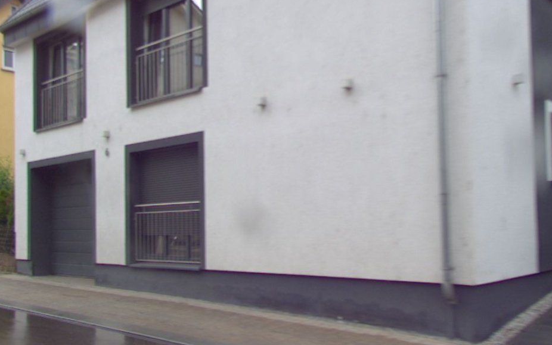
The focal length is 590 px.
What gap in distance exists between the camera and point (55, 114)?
45.9 feet

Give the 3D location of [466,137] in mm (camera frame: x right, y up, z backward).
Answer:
(2128, 373, -6530)

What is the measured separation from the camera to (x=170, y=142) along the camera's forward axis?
10.4 m

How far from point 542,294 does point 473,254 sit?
2017 millimetres

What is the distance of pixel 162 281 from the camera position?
1042cm

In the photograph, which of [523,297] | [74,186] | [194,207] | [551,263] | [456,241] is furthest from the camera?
[74,186]

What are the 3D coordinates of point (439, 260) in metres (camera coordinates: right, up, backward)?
(1.88, -0.99, -6.69)

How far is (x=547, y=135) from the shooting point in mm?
8100

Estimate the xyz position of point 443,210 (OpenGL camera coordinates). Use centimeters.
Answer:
(193, -43, -672)

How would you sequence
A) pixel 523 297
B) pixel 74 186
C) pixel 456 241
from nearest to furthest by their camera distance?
pixel 456 241 < pixel 523 297 < pixel 74 186

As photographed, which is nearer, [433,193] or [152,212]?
[433,193]

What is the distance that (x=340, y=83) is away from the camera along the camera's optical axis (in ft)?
25.6

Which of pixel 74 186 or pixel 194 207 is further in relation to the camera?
pixel 74 186

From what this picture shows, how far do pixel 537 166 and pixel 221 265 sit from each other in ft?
15.9

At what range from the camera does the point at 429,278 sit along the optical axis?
6.74 meters

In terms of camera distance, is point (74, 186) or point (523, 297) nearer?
point (523, 297)

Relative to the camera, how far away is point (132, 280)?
36.3ft

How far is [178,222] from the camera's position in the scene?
33.8ft

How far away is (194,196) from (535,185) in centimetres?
547

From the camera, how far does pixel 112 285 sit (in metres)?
11.6

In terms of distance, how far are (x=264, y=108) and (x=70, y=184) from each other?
6778mm

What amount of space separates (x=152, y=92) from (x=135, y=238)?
268cm

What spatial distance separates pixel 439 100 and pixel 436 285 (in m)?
2.08
